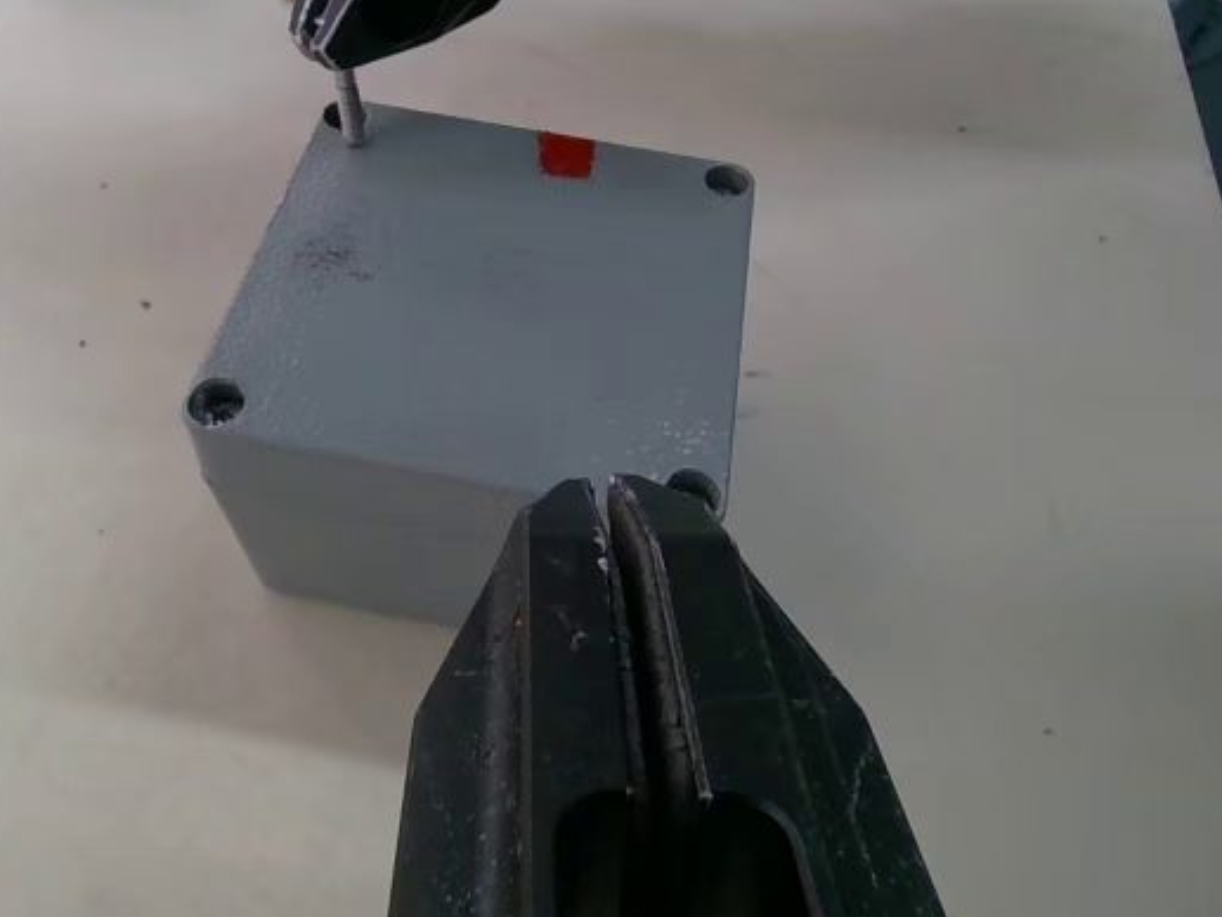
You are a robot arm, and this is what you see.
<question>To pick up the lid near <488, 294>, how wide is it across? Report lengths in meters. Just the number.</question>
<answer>0.074</answer>
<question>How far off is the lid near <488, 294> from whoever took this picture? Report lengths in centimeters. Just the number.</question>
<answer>14.1</answer>
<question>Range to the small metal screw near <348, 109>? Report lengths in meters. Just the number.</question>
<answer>0.155</answer>
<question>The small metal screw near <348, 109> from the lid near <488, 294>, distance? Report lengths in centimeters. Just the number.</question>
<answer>4.3</answer>
